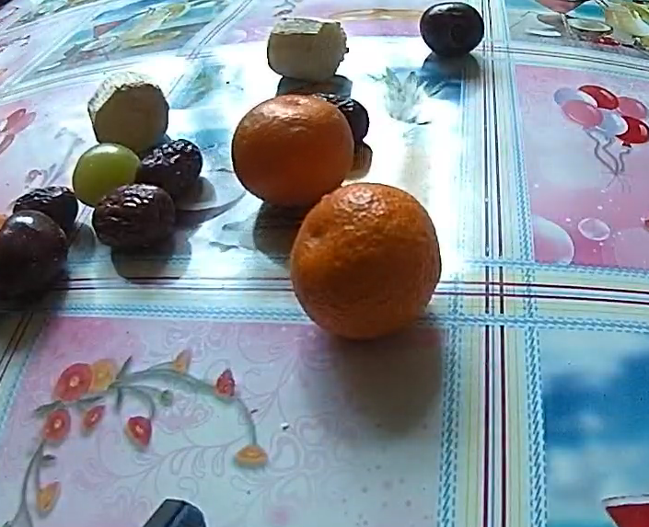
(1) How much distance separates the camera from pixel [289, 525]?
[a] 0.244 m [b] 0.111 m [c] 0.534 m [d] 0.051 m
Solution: [b] 0.111 m
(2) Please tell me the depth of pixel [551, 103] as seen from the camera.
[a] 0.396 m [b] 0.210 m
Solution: [b] 0.210 m
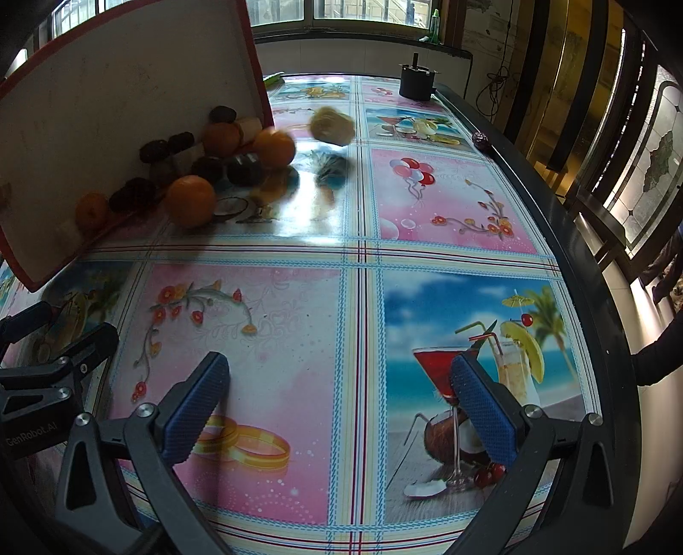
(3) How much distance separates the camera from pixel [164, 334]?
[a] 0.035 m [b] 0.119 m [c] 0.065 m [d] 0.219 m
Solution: [b] 0.119 m
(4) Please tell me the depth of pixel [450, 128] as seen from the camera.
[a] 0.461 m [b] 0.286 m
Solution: [b] 0.286 m
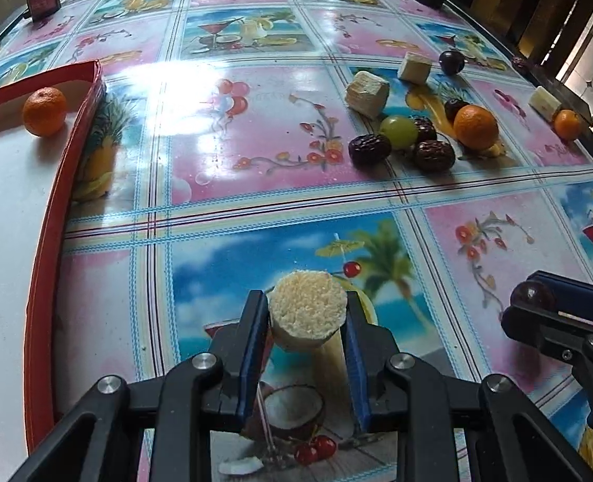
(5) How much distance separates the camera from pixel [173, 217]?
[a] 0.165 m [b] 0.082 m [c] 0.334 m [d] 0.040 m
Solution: [a] 0.165 m
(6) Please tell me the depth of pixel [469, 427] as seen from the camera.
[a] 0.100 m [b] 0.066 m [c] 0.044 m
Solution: [b] 0.066 m
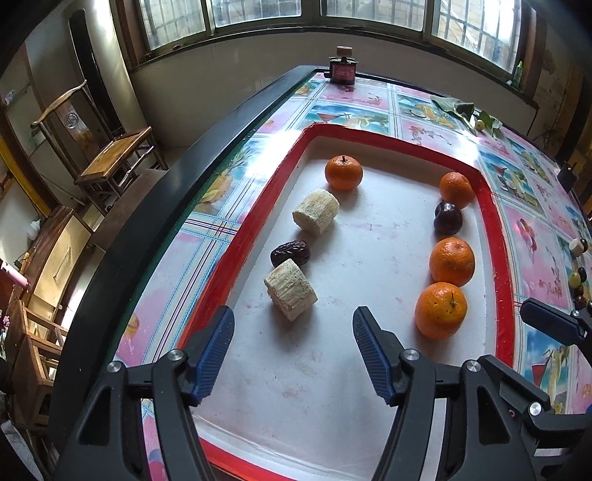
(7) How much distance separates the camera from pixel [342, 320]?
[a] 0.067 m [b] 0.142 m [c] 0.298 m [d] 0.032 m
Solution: [b] 0.142 m
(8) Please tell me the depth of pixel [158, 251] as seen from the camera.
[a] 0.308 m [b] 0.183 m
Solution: [b] 0.183 m
